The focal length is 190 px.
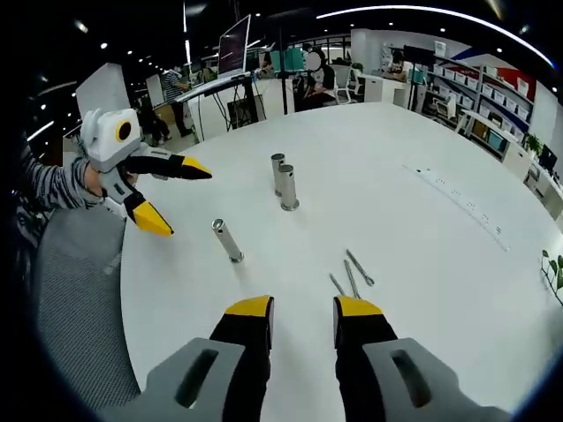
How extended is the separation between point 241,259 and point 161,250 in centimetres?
13.8

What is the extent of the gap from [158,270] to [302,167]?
11.81 inches

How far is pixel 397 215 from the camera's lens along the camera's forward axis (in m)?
0.23

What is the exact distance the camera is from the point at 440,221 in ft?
0.70

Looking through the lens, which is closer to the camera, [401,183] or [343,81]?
[401,183]

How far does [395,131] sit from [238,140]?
470 mm

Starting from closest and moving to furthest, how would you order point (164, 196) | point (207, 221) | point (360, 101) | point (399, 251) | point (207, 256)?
point (399, 251)
point (207, 256)
point (207, 221)
point (164, 196)
point (360, 101)

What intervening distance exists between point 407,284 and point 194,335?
0.24 metres

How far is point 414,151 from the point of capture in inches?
14.56

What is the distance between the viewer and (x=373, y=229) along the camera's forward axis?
0.737 ft

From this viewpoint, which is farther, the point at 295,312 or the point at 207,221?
the point at 207,221

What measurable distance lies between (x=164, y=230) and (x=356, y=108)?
0.80m

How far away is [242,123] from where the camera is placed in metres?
2.27

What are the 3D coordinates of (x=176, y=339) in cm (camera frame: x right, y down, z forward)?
(-12.0, 14.0, 14.6)

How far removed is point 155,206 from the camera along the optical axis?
320 millimetres

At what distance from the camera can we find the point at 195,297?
0.606 ft

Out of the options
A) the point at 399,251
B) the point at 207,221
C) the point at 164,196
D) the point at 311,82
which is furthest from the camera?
the point at 311,82

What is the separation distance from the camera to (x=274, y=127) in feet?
1.71

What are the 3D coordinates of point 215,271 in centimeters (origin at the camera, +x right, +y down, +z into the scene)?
(-8.1, 7.2, 20.8)

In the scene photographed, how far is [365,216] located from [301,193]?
0.10 m

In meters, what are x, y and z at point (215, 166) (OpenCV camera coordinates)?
(-0.148, -0.099, 0.392)

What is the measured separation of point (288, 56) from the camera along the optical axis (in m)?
1.29

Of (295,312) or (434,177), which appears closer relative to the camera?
(295,312)
